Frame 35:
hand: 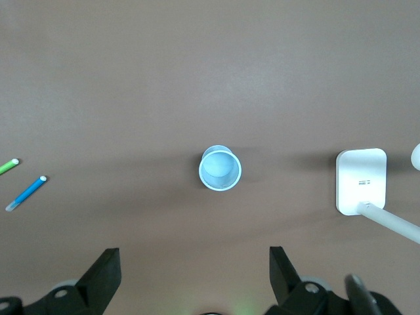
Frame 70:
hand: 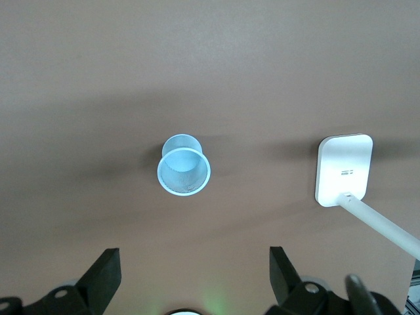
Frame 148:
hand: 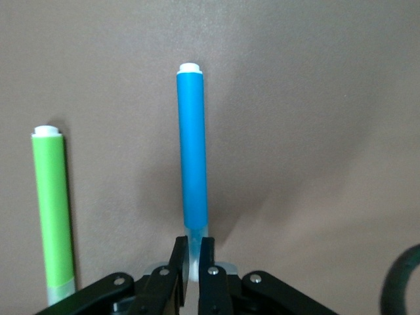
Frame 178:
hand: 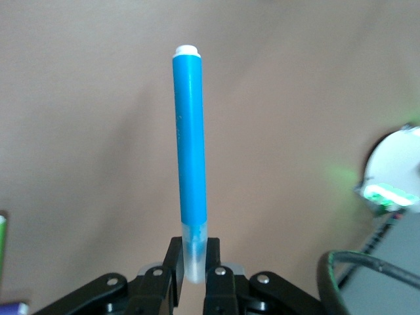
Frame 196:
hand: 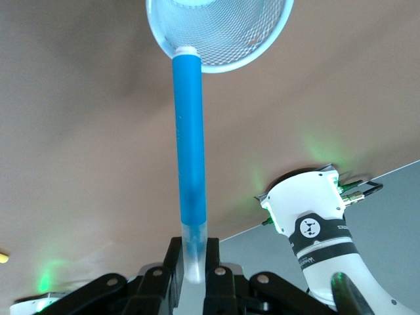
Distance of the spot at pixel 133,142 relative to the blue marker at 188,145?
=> 25.8 centimetres
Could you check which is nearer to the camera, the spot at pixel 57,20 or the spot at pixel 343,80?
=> the spot at pixel 57,20
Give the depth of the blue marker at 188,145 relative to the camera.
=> 13.1 centimetres
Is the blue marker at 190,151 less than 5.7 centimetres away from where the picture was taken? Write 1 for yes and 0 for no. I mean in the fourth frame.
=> 0
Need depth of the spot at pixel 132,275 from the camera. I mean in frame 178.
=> 39.7 centimetres
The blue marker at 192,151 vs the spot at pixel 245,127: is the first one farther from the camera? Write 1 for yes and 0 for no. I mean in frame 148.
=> 0
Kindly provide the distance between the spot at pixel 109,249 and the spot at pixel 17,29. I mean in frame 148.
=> 14.2 centimetres
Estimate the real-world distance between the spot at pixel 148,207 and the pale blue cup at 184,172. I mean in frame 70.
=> 11.5 centimetres
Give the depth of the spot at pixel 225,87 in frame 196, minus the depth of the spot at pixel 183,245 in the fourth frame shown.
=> 17.5 centimetres
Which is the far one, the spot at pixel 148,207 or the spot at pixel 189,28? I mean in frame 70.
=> the spot at pixel 148,207
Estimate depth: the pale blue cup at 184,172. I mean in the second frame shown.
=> 52.6 centimetres
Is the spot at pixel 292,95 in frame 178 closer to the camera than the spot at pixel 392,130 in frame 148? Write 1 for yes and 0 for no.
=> 0
